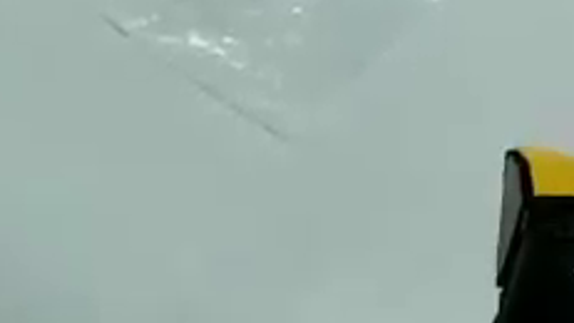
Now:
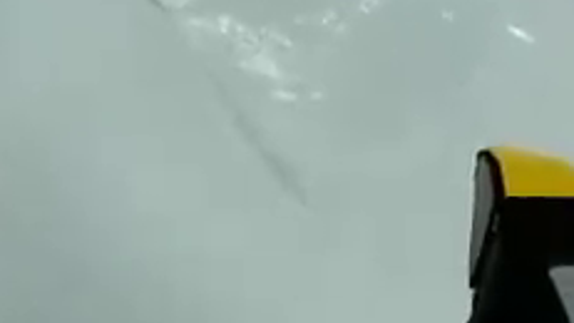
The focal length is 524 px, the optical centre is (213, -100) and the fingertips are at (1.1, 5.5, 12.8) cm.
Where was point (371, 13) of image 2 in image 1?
[301, 8]
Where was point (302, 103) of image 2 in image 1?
[270, 84]
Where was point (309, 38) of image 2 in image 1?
[254, 36]
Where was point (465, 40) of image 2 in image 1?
[391, 15]
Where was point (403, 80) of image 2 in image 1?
[344, 49]
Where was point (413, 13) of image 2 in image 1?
[336, 2]
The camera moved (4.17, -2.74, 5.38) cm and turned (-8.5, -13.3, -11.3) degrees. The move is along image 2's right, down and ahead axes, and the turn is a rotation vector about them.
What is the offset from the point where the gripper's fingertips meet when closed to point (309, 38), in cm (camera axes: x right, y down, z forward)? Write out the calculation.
Match in image 1: (254, 36)
Lens distortion: small
With the camera's turn undone = (254, 36) rotated by (8.5, 13.3, 11.3) degrees = (357, -23)
Parallax in y = -23 - 38 = -61 px
Pixels from centre = -23 - (-100) = 77 px
Depth = (focal length * move down - pixels from centre * move ahead) / parallax = (524 * (-2.74) - 77 * 5.38) / (-61) = (-1435.76 - 414.26) / (-61) = -1850.02 / (-61) = 30.3 cm
Right of the camera ≈ 5.7 cm
Down from the camera ≈ 8.3 cm
From the fingertips = (right, down, depth) - fingertips = (5.7, 8.3, 30.3) - (1.1, 5.5, 12.8) = (4.6, 2.8, 17.5) cm
Would the fingertips close on that exact spot? no
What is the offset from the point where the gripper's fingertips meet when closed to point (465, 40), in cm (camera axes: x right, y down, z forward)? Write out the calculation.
Match in image 1: (391, 15)
Lens distortion: too large to triangulate
Estimated depth ≈ 31.2 cm
Right of the camera ≈ 16.8 cm
Down from the camera ≈ 9.4 cm
From the fingertips = (right, down, depth) - fingertips = (16.8, 9.4, 31.2) - (1.1, 5.5, 12.8) = (15.7, 3.9, 18.4) cm
Would the fingertips close on that exact spot? no
